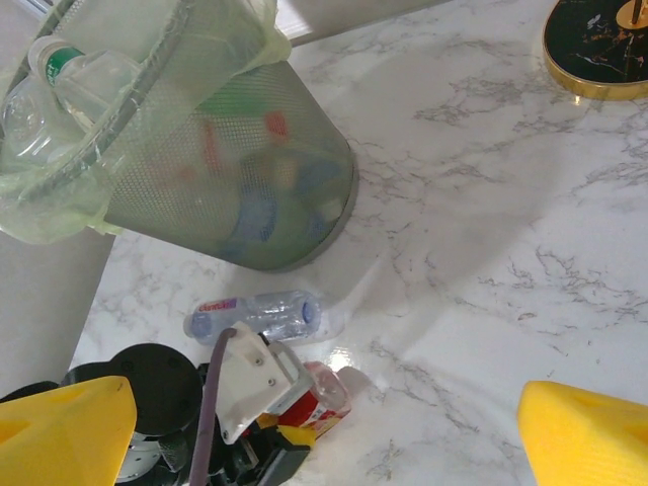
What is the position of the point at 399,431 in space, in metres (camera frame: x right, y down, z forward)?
(0.070, 0.171, 0.366)

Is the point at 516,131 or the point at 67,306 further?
the point at 67,306

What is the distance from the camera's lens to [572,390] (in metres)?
0.084

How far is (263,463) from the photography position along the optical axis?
30.7cm

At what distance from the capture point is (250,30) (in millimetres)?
281

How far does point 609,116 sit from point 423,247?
20.5 centimetres

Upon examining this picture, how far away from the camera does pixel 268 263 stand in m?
0.465

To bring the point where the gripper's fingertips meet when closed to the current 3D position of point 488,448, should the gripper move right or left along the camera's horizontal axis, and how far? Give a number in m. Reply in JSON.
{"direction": "right", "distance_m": 0.135}

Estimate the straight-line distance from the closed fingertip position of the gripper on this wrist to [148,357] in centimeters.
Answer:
17.9

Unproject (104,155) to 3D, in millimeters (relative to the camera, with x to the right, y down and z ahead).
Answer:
(-138, -57, 249)

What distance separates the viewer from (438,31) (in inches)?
19.63

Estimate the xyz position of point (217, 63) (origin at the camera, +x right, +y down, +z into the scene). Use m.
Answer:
(-0.071, -0.122, 0.263)

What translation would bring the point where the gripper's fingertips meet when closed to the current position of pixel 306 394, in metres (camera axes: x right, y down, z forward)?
(-0.016, 0.094, 0.256)

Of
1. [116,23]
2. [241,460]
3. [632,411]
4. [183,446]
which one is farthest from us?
[116,23]

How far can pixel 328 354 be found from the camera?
430 mm

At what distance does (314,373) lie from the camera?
376 millimetres

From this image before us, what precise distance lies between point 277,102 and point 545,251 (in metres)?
0.269

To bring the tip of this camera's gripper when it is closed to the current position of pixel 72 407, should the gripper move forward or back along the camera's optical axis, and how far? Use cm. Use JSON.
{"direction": "back", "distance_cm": 1.9}

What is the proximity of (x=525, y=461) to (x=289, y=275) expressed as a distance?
0.303 meters

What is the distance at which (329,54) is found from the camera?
1.942 ft

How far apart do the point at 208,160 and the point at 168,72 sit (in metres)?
0.074

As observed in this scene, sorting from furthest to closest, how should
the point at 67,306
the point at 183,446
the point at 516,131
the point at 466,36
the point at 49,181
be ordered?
the point at 67,306
the point at 466,36
the point at 516,131
the point at 49,181
the point at 183,446

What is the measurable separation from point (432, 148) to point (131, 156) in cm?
31.6

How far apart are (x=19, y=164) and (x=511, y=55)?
50.4 cm

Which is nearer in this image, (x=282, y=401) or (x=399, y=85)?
(x=282, y=401)

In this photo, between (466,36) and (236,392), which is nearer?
(236,392)

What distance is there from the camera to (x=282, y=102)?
0.346 m
